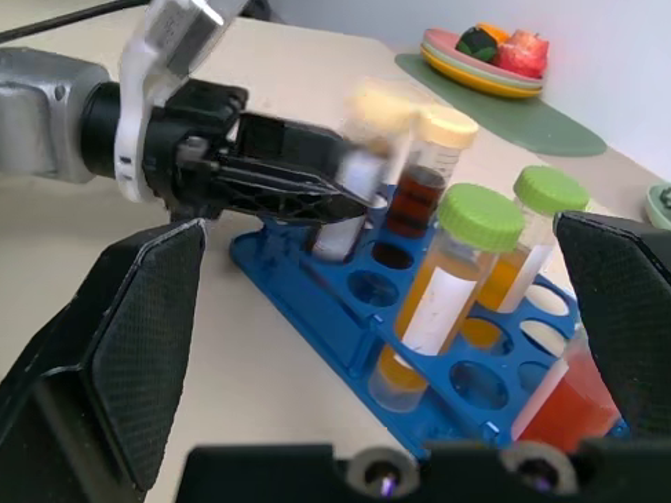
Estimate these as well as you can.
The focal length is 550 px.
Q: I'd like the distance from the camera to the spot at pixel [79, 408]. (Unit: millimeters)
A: 63 millimeters
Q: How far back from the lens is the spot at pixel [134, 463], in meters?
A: 0.071 meters
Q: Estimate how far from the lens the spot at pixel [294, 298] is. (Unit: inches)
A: 11.6 inches
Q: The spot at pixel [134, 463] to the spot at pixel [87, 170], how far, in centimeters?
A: 23.7 centimeters
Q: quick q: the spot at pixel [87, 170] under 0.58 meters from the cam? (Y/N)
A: Y
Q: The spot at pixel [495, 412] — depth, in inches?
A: 8.9 inches
